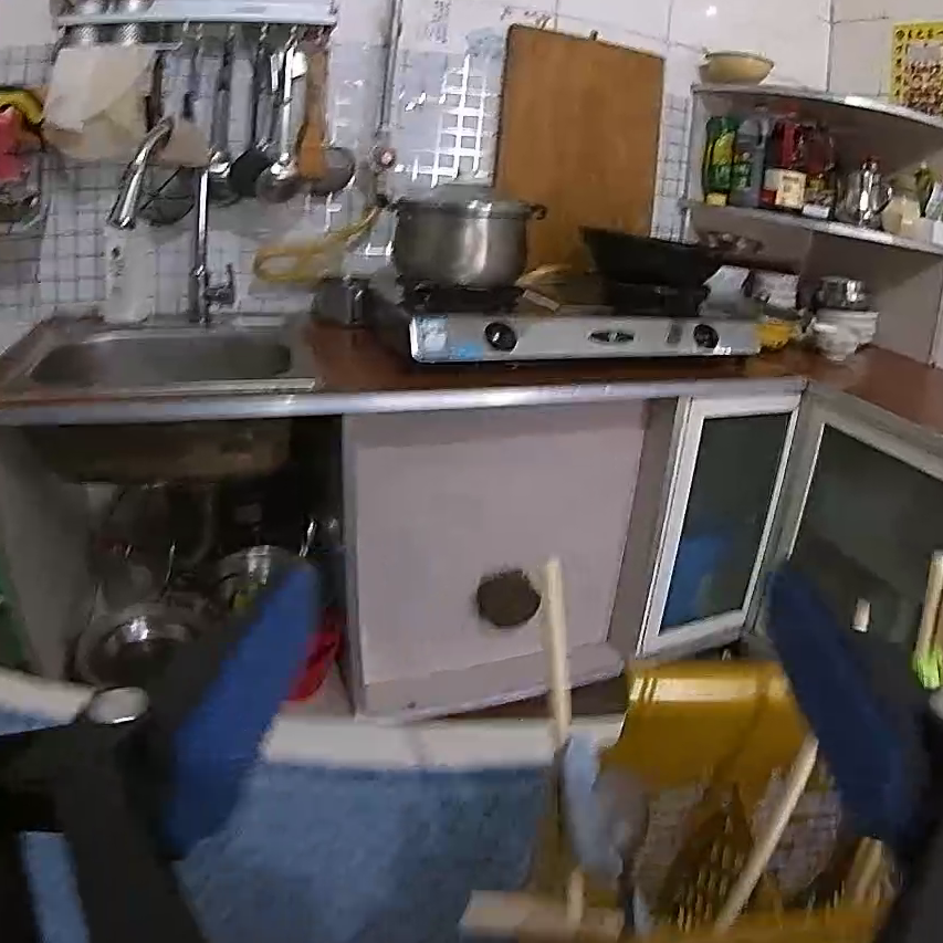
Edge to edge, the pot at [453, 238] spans 23 centimetres.
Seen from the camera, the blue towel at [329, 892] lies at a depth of 26 centimetres.
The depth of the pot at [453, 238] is 114 centimetres.
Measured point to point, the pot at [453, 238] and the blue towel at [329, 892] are 102 centimetres apart.
